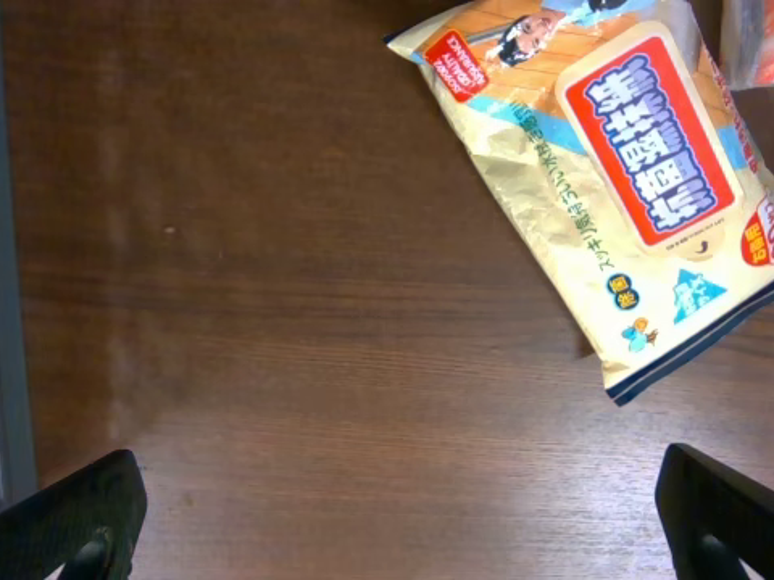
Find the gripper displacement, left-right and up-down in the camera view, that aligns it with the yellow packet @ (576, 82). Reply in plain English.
Aligning the claw with the yellow packet @ (576, 82) in the end effector's frame takes 7.6 centimeters to the right and 5.4 centimeters up.
